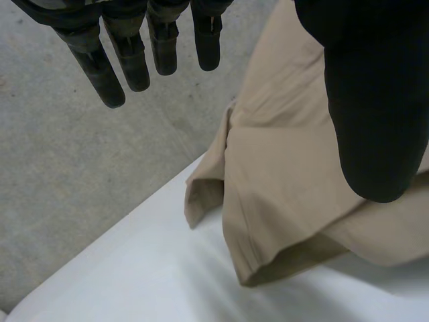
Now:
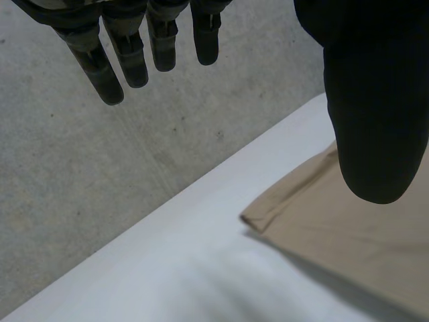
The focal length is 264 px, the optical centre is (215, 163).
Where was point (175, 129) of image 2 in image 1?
[190, 96]
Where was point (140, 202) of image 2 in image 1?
[163, 168]
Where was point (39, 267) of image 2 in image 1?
[81, 229]
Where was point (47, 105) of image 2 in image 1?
[69, 82]
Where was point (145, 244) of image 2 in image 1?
[171, 205]
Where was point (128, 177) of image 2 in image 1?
[150, 145]
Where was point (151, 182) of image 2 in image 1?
[172, 149]
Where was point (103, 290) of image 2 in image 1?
[138, 245]
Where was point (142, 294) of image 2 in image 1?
[172, 246]
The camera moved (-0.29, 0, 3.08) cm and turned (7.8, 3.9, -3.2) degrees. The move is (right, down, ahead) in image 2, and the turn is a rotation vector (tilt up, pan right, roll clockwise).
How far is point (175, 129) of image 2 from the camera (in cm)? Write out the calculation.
Same point in image 1: (190, 96)
Lens distortion: small
Corrected for the turn = (190, 96) rotated by (-7.8, -3.9, 3.2) degrees = (175, 131)
Parallax in y = 131 - 129 = 2 px, too small to triangulate
Estimated depth ~ 70.5 cm
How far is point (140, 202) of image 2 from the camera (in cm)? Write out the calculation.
Same point in image 1: (163, 168)
Lens distortion: small
Corrected for the turn = (163, 168) rotated by (-7.8, -3.9, 3.2) degrees = (142, 201)
Parallax in x = 142 - 140 = 2 px, too small to triangulate
Estimated depth ~ 66.2 cm
